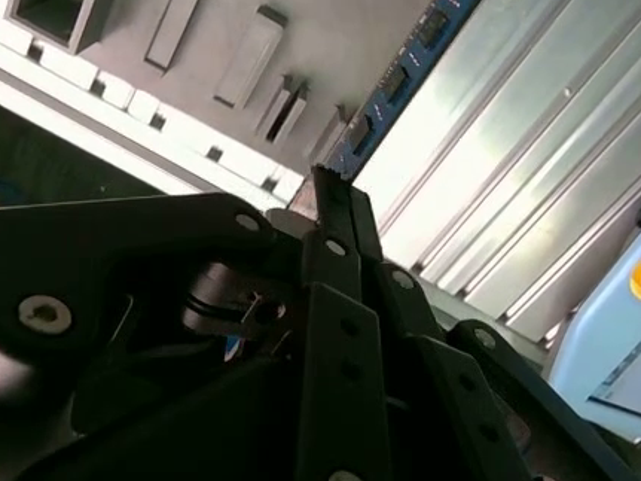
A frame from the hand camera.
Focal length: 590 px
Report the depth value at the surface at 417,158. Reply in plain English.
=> The range from the camera to the surface at 417,158 is 37.1 cm.
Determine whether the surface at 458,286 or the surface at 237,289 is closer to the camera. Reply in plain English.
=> Of the two, the surface at 458,286 and the surface at 237,289, the one nearest the camera is the surface at 237,289.
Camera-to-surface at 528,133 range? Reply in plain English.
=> In camera coordinates, the surface at 528,133 has a depth of 36.3 cm.
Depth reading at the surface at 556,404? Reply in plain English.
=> The distance between the lens and the surface at 556,404 is 11.6 cm.
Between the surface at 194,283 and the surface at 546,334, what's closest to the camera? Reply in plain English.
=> Between the surface at 194,283 and the surface at 546,334, the one that comes first in depth is the surface at 194,283.
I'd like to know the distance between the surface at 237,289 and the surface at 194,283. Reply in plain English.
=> The distance separating the surface at 237,289 and the surface at 194,283 is roughly 0.8 cm.
